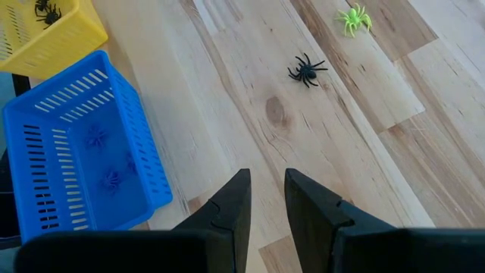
Q: If I flick the green spider seen at <356, 17> sideways toward whichever left-or-right border of the image is farthest, does it go left or right?
A: Left.
Q: Seen from the wrist camera, if the gripper carried a box over to the black spider seen at <307, 69>, which way would the gripper move, right or left?
A: Right.
Q: From which side should air be blown at the green spider seen at <356, 17> to move it toward the photo's middle, right or left?
A: Right.
